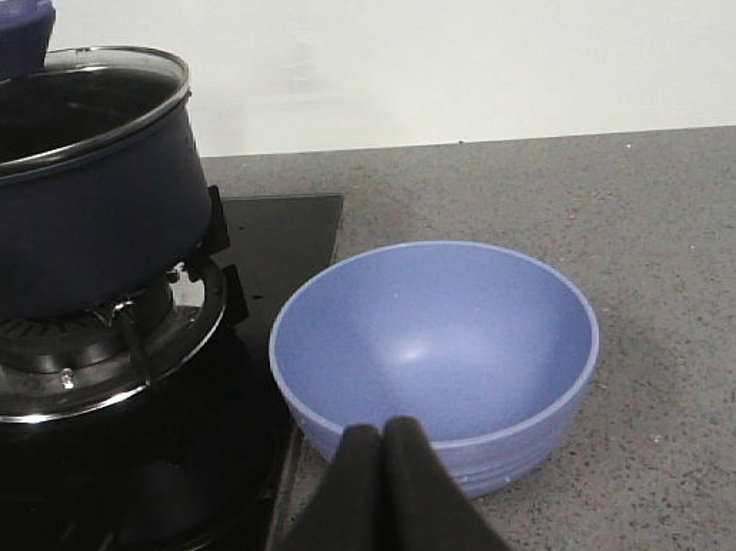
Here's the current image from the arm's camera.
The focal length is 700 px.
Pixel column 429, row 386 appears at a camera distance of 38.4 cm.
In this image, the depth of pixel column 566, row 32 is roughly 60.5 cm.
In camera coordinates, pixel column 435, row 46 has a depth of 61.9 cm.
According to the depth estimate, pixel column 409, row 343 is 40.4 cm from the camera.
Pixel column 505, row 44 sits 61.4 cm from the camera.
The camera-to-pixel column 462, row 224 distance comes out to 54.2 cm.
